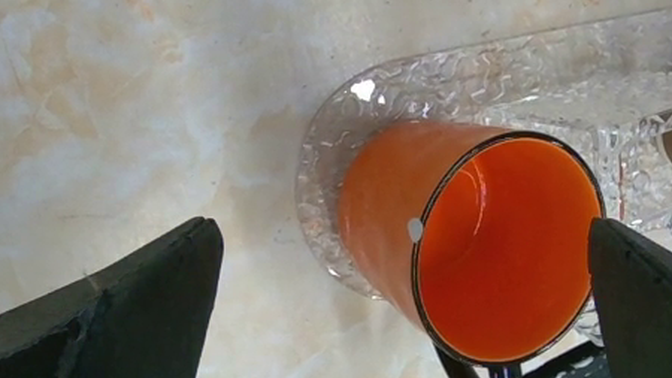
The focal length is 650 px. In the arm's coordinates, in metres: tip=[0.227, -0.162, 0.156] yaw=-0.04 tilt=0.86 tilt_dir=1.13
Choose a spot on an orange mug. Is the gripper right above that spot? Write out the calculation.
Orange mug: at (468, 197)
Where the gripper would land: (263, 166)
Offset right in the image ≈ 0.099 m
Offset up in the image ≈ -0.019 m
Image right, in the arm's axes = (cos(yaw), sin(yaw)) = (cos(-0.04), sin(-0.04)) = (0.999, -0.040)
Image up, in the arm's axes = (-sin(yaw), cos(yaw)) = (0.040, 0.999)
Move = offset right * image right + offset up * image up = 0.099 * (0.999, -0.040) + (-0.019) * (0.040, 0.999) = (0.098, -0.023) m
Goal = tip + move = (0.227, -0.162) + (0.098, -0.023) = (0.325, -0.185) m
Distance to move = sqrt(0.098^2 + (-0.023)^2) = 0.101 m
Lined up (within 0.02 m)? 0.101 >= 0.02, so no
